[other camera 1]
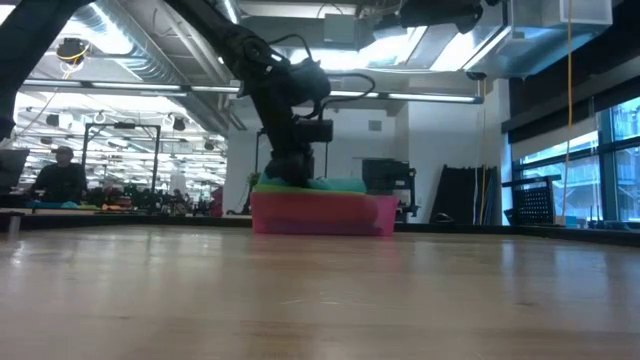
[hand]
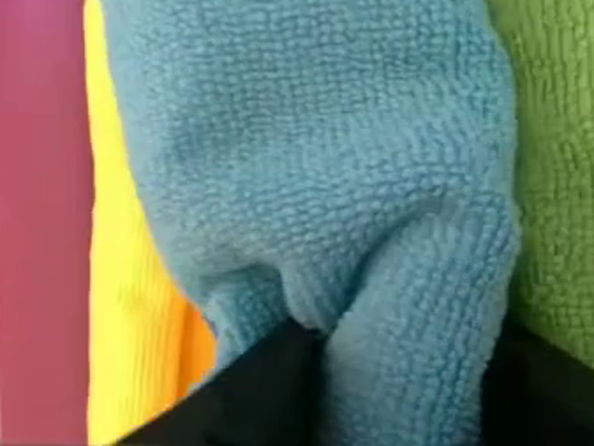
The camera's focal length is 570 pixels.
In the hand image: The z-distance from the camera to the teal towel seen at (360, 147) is 0.087 m.
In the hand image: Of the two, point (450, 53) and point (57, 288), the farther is point (57, 288).
